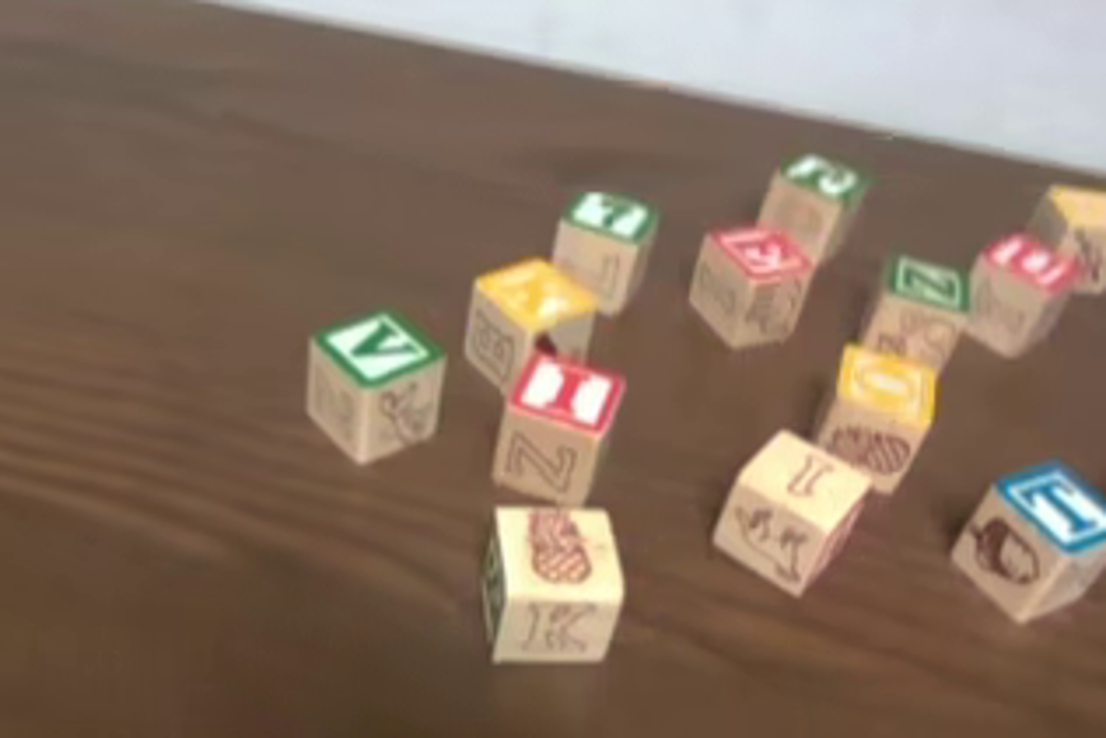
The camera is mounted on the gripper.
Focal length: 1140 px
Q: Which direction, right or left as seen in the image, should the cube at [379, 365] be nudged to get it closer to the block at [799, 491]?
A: right
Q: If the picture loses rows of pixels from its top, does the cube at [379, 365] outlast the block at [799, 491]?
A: no
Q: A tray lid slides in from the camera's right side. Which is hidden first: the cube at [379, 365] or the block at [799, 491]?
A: the block
